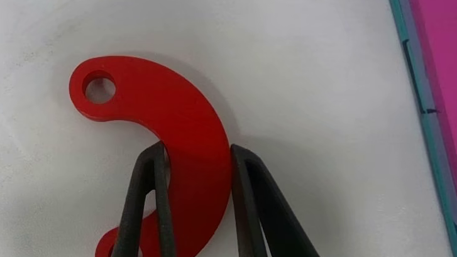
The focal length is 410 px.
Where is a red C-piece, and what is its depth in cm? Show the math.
Position in the image: (156, 101)
Endpoints: (111, 56), (219, 223)
Span in the image = √((219 - 111)² + (223 - 56)²) = 199 px
Physical span ≈ 5.8 cm
Depth = focal length × physical span / span in the image = 410 × 5.8 / 199 = 11.9 cm
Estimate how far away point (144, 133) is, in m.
0.128
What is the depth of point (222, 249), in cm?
12.4
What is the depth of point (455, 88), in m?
0.116
